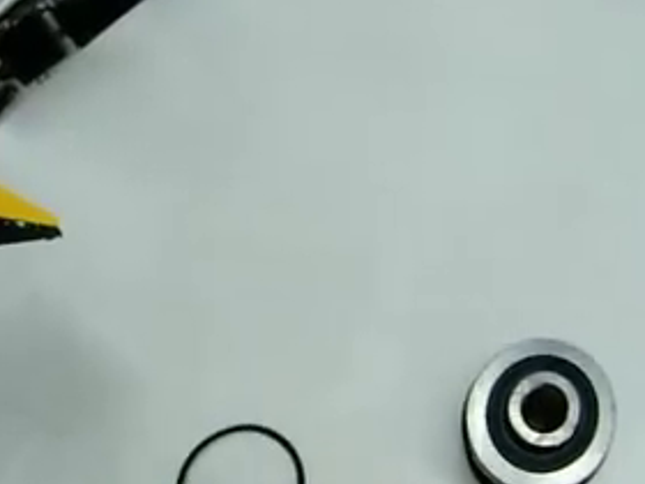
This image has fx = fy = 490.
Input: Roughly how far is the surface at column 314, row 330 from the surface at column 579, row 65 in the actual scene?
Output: about 19.1 cm
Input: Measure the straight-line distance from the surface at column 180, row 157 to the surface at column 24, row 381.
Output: about 14.9 cm
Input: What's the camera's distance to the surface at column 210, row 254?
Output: about 20.7 cm
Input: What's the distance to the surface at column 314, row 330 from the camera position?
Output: about 16.7 cm
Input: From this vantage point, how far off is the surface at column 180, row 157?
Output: about 26.5 cm
